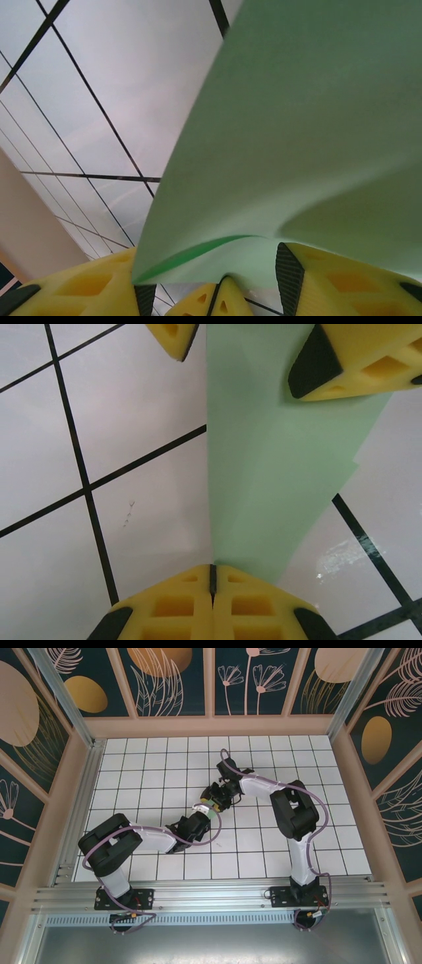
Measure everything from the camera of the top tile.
[request] How far are the pincers' tips from the paper at x=316, y=131?
A) 297 mm
B) 55 mm
C) 169 mm
D) 96 mm
[reply] B
